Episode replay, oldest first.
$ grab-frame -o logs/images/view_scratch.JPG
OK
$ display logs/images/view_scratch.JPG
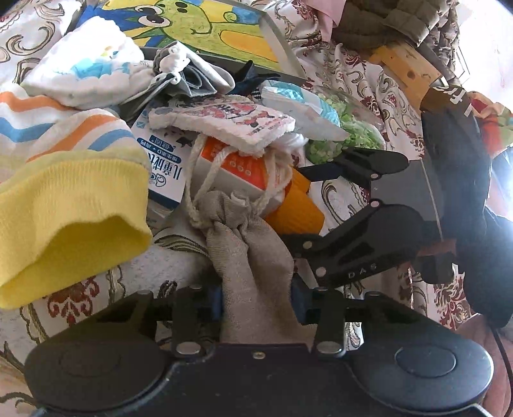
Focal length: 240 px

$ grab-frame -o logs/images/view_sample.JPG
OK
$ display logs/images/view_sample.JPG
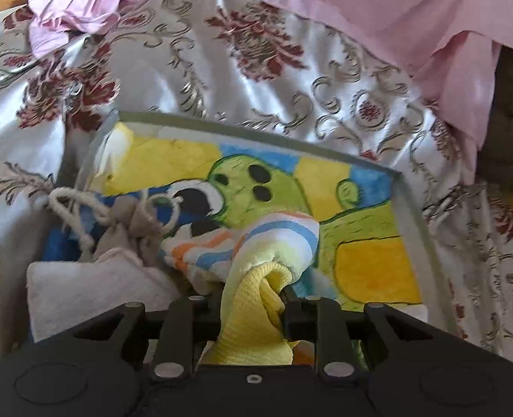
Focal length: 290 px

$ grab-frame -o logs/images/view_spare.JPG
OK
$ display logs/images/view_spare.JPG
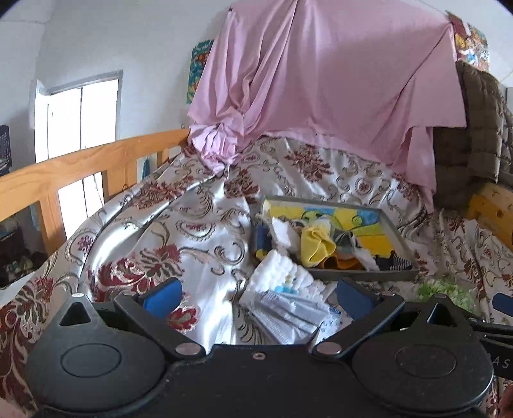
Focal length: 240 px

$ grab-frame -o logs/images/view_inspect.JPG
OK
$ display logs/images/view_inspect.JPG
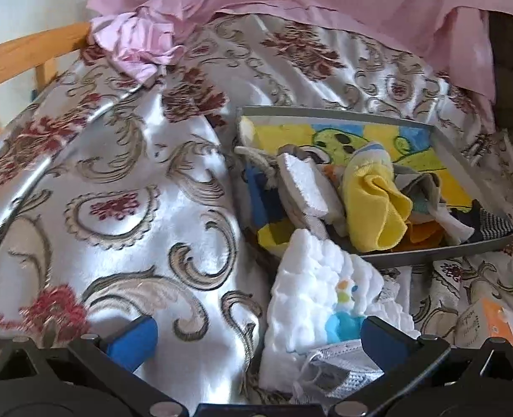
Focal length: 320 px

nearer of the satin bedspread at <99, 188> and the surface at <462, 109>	The satin bedspread at <99, 188>
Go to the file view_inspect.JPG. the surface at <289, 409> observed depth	6 cm
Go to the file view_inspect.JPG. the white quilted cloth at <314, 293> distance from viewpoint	21 cm
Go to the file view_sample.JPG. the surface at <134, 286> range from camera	14 cm
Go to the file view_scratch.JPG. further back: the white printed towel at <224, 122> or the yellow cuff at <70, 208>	The white printed towel
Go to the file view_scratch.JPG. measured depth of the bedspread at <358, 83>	47 cm
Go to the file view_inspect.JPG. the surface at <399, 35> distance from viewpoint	79 cm
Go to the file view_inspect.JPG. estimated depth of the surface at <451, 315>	24 cm
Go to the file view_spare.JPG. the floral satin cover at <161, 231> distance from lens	34 cm
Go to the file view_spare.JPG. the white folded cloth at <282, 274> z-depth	38 cm
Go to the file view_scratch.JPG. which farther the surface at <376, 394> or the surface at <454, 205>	The surface at <454, 205>
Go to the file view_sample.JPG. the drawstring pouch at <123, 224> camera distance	17 cm
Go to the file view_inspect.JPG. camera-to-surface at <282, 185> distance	27 cm
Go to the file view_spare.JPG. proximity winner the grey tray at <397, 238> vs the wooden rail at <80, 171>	The wooden rail
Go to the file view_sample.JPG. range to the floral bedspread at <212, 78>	31 cm
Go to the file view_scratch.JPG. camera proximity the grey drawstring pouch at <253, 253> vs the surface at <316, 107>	The grey drawstring pouch at <253, 253>
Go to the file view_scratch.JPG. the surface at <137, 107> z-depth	15 cm
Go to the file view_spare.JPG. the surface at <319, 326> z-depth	29 cm
